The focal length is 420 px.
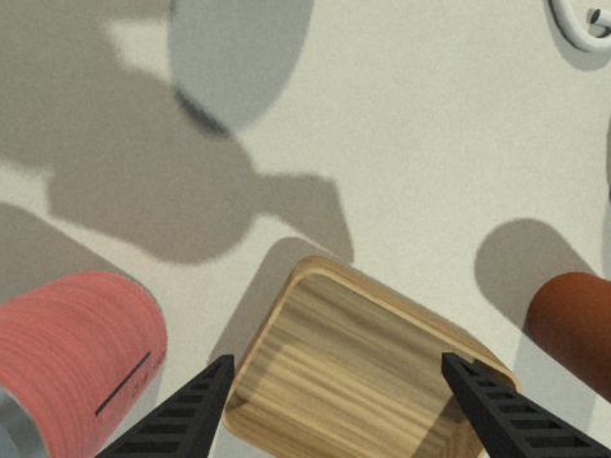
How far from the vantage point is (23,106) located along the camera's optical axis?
0.707 ft

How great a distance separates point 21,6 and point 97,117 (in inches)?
2.45

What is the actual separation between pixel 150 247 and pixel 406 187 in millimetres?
139

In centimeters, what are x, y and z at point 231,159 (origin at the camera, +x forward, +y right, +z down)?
(21.7, -3.8, -3.6)

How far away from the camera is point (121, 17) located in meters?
0.208

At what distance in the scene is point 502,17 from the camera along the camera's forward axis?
0.205 meters

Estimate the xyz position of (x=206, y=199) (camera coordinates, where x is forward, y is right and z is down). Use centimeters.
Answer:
(22.0, -5.1, -1.6)

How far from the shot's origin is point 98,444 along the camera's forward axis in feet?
0.521

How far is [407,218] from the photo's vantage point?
22.0 centimetres

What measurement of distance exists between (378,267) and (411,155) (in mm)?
62

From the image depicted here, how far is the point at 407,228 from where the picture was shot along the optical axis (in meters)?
0.221

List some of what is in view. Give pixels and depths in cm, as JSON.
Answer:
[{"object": "can", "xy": [37, 372], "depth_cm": 13.6}, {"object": "tray", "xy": [351, 374], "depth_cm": 23.0}]

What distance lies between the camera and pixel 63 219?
223mm

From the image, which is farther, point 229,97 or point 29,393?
point 229,97

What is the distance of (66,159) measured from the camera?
219mm

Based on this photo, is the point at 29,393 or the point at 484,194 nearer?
the point at 29,393

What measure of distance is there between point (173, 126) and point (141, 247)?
2.60 inches

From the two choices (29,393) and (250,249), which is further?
(250,249)
